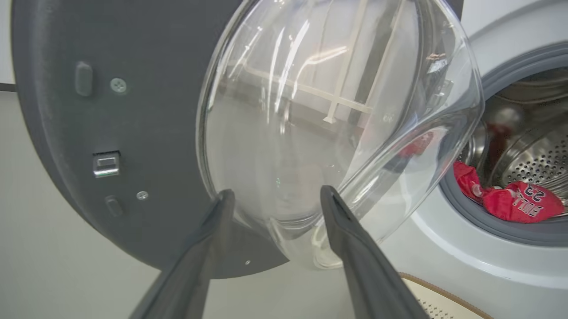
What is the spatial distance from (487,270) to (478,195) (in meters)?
0.145

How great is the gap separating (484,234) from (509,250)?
0.159 feet

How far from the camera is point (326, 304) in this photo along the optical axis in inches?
19.44

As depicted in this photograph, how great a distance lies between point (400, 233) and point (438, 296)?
147mm

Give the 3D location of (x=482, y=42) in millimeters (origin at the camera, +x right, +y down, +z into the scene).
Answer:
(297, -168, 304)

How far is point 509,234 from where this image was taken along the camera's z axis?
1.218 ft

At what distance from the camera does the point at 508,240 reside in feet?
1.233

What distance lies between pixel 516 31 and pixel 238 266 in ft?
1.612

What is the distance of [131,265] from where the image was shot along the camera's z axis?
479 millimetres

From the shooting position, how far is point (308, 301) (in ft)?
1.613

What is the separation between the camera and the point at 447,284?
451mm

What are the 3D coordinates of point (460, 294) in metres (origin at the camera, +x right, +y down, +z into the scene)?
(0.382, 0.300, 0.440)

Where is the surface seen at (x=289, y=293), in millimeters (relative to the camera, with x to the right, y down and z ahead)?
(16, 325, 501)

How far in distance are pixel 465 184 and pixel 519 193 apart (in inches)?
3.41

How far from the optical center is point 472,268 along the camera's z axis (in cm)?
41.0

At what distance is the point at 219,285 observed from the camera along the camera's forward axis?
0.485m

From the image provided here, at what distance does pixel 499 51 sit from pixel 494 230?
31.4 centimetres

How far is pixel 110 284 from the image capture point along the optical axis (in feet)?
1.438
